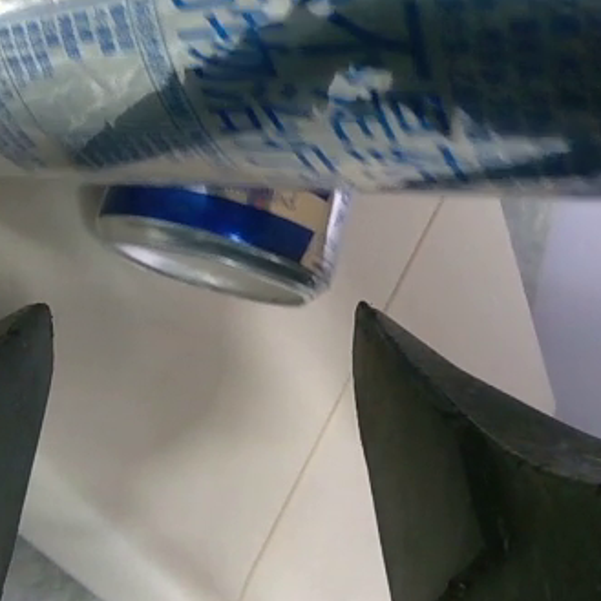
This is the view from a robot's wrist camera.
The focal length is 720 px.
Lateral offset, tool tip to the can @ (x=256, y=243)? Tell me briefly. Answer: The left/right gap between the gripper fingers and the can @ (x=256, y=243) measures 1.1 cm right.
